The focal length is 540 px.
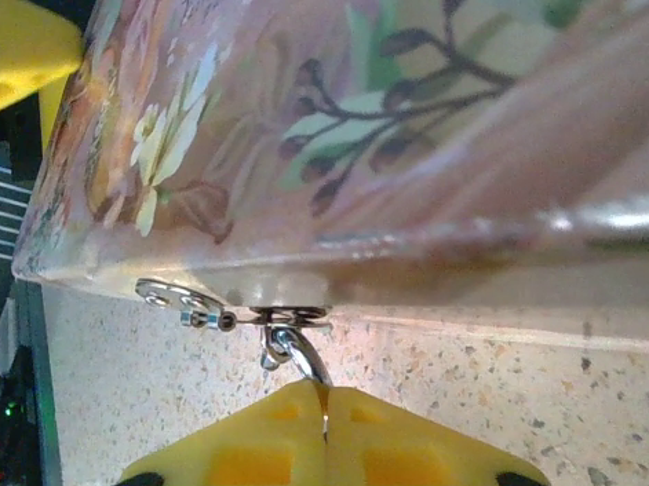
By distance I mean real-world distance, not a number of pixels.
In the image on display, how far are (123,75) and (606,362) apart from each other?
0.124 meters

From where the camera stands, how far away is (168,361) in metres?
0.269

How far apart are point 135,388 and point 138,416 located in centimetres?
1.8

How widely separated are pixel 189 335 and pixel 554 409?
18.3 cm

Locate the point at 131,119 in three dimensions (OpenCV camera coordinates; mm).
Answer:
(-42, -27, 114)

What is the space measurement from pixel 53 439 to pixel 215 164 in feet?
1.277

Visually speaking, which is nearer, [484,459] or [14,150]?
[484,459]

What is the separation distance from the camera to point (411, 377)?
0.146 meters

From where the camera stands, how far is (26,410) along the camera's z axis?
0.441 metres

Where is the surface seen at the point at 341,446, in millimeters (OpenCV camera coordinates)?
(2, 26, 71)

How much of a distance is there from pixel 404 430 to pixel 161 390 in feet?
0.710

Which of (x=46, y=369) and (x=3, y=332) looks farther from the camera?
(x=3, y=332)

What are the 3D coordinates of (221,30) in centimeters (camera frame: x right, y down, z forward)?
(-1.7, -3.5, 8.7)

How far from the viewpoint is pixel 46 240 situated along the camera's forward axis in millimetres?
149

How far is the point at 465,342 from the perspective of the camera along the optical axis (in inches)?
5.35

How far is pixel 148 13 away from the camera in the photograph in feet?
0.412

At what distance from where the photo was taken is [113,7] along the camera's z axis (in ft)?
0.519

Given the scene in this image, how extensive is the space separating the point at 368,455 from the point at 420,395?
7.3 centimetres

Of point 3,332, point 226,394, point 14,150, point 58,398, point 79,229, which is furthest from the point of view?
point 3,332

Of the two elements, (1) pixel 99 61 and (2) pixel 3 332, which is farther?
(2) pixel 3 332

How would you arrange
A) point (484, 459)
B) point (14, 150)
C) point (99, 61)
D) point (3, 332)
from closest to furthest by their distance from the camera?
point (484, 459), point (99, 61), point (14, 150), point (3, 332)

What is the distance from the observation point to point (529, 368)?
0.121 m

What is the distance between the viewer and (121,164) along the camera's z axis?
111 mm
